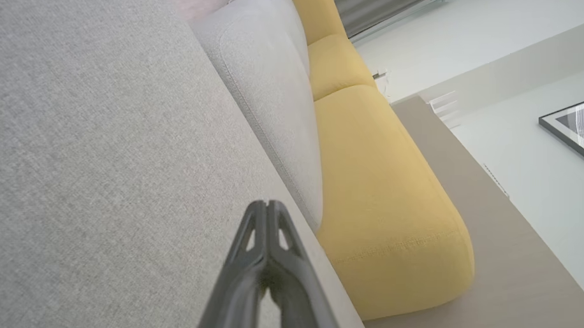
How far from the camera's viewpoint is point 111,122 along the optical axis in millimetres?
195

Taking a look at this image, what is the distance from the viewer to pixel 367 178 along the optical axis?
998 mm

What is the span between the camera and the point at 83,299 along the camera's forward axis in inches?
5.50

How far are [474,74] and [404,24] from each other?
1.451 m

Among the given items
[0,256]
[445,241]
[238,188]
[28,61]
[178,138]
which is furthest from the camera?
[445,241]

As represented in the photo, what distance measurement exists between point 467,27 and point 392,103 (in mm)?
1002

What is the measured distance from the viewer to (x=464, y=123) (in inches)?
77.78

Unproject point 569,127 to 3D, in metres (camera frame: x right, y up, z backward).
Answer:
(1.313, 0.172, -1.555)

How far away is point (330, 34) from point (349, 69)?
1.029m

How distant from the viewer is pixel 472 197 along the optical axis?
1.178 m

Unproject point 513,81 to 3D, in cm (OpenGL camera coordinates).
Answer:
(127.9, 47.8, -191.0)

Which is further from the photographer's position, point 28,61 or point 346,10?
point 346,10

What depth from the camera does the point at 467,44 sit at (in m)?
2.180

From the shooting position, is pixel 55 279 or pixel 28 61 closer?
pixel 55 279

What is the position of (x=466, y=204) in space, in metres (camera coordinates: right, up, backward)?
(0.628, -0.147, -1.165)

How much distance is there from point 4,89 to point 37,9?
0.222ft

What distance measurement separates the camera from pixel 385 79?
7.616 feet

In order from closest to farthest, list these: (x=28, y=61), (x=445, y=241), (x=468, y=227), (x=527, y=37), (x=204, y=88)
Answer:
(x=28, y=61) < (x=204, y=88) < (x=445, y=241) < (x=468, y=227) < (x=527, y=37)

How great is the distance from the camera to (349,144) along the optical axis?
1.209 metres

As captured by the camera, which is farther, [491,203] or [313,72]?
[313,72]

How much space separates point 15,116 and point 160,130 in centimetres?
10.3

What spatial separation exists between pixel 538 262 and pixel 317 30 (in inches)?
92.35

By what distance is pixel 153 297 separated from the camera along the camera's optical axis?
176 mm
